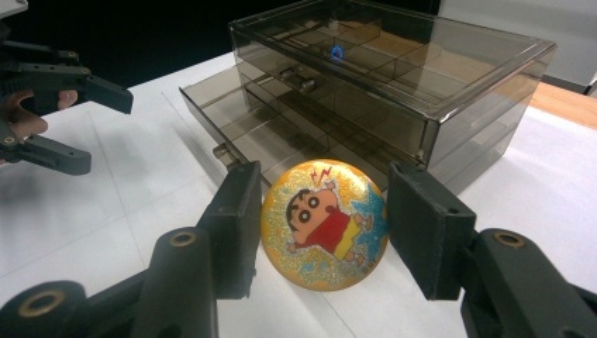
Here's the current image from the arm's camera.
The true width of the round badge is 4 centimeters.
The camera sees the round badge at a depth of 8 centimeters.
